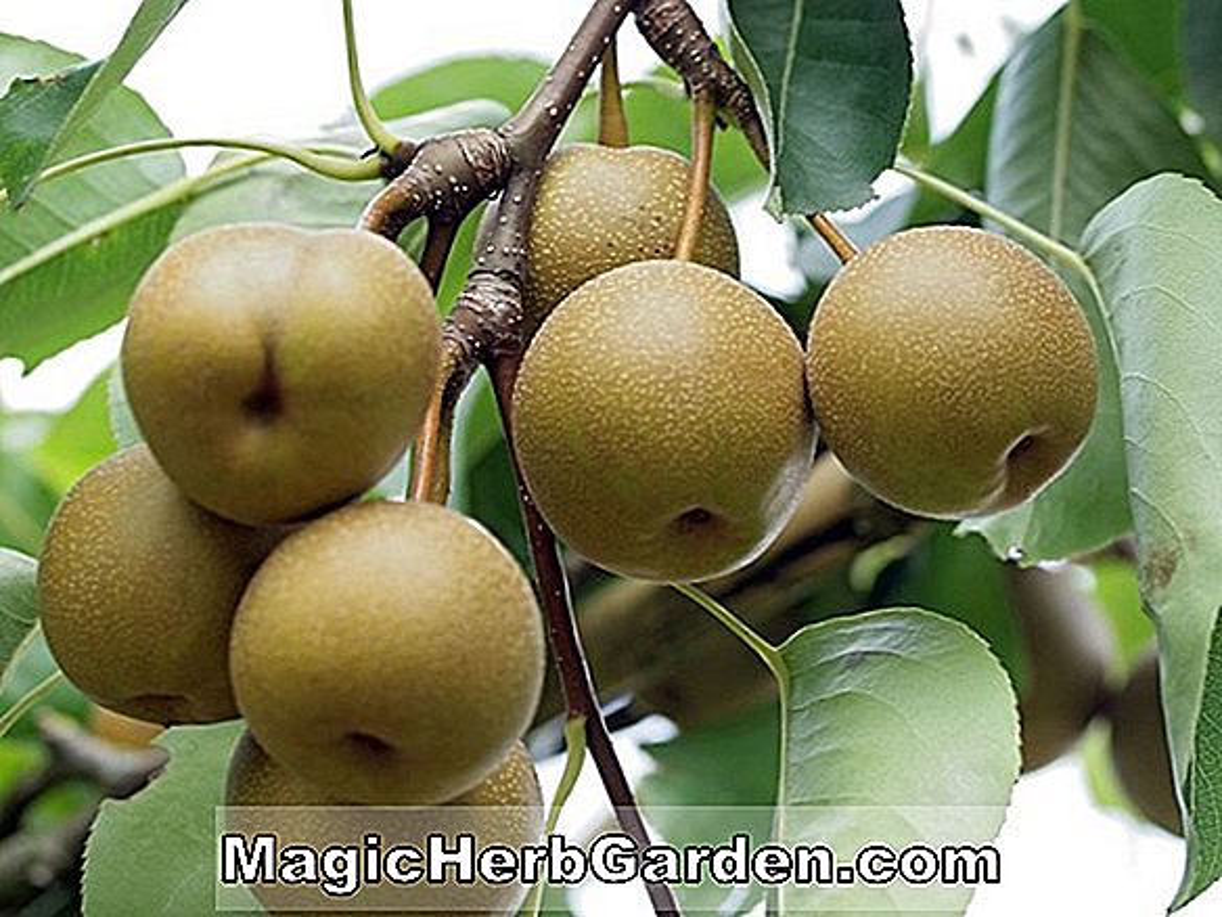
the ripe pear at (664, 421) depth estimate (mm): 793
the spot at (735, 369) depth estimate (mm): 803
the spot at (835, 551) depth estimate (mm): 1195
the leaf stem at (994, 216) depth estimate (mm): 961
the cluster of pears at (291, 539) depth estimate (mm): 747
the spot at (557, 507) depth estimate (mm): 814
